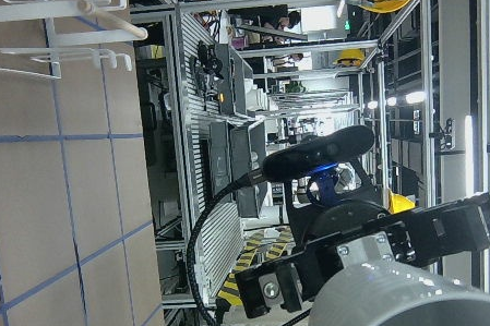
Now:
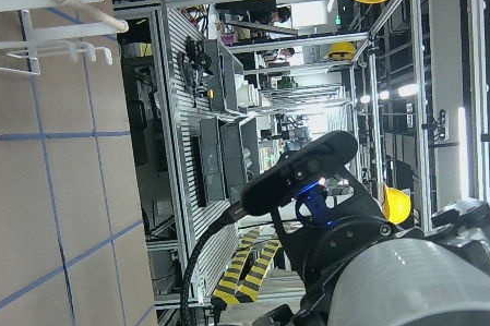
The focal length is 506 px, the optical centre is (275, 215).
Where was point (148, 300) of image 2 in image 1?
[156, 299]
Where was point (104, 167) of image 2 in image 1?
[117, 168]
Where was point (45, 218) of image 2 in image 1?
[61, 217]
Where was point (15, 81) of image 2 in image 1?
[38, 84]
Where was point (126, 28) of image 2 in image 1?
[145, 36]
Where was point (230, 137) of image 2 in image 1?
[239, 141]
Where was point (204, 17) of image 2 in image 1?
[216, 22]
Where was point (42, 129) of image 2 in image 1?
[61, 131]
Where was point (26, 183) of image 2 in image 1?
[45, 183]
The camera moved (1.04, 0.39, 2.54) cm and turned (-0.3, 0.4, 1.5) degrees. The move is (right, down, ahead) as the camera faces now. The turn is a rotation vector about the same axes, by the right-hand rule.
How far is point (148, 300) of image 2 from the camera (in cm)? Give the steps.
Same point in image 1: (156, 299)
Lens distortion: small
With the camera's turn undone = (156, 299) rotated by (0.3, -0.4, -1.5) degrees = (155, 300)
Disparity in x = 155 - 148 = 7 px, too small to triangulate
Estimated depth ≈ 139.3 cm
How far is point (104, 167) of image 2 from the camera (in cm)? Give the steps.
Same point in image 1: (117, 168)
Lens distortion: small
With the camera's turn undone = (117, 168) rotated by (0.3, -0.4, -1.5) degrees = (112, 169)
Disparity in x = 112 - 104 = 8 px, too small to triangulate
Estimated depth ≈ 115.6 cm
